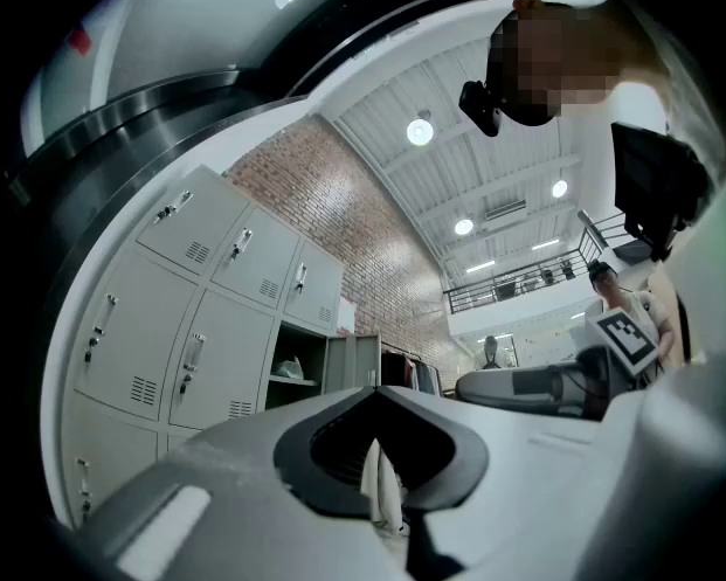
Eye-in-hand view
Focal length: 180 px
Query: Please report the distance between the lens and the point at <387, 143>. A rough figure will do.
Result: 3.0 m.
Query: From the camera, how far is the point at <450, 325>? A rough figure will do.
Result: 3.7 m.
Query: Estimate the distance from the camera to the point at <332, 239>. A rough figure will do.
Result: 1.7 m, roughly.
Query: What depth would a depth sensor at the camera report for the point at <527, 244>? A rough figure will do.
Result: Somewhere near 4.1 m.
